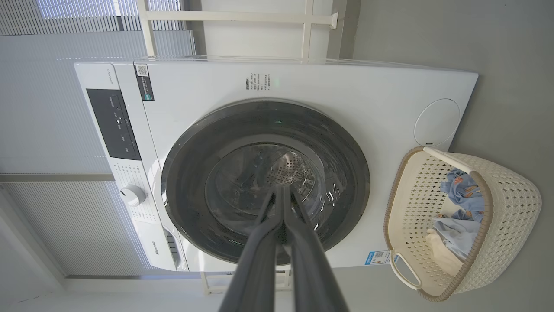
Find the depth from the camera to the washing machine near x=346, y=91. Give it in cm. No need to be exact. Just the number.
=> 42
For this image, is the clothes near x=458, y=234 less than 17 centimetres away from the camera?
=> Nope
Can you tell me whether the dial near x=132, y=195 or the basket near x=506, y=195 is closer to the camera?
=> basket
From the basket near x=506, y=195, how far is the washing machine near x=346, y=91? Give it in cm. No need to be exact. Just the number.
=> 30
